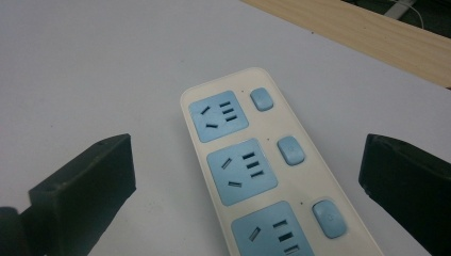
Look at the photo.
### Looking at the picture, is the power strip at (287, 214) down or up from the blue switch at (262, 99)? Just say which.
Down.

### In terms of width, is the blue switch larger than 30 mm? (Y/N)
N.

